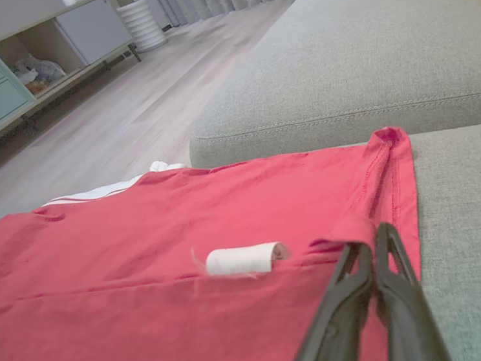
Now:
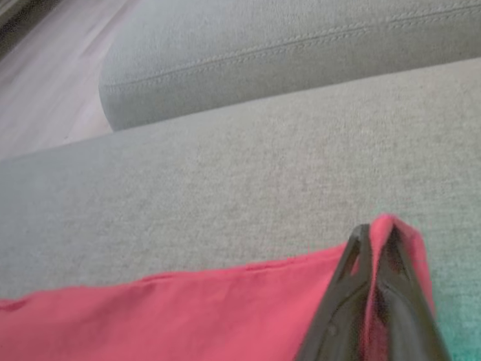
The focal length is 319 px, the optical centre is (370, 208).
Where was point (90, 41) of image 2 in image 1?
[144, 110]
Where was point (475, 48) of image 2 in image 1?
[476, 120]
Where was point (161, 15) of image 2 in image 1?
[247, 92]
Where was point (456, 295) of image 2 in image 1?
[469, 231]
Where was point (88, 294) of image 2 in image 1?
[249, 239]
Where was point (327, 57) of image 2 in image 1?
[371, 124]
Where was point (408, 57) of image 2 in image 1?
[429, 125]
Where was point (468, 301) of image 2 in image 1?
[476, 233]
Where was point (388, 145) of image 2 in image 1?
[425, 167]
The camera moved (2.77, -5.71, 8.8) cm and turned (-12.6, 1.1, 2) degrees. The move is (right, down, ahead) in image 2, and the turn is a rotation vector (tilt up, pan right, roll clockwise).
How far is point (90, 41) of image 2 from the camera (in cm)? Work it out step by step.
In image 1: (144, 110)
Lens distortion: too large to triangulate
Depth: about 134.7 cm
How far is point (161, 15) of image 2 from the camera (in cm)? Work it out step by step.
In image 1: (247, 92)
Lens distortion: too large to triangulate
Depth: about 34.9 cm
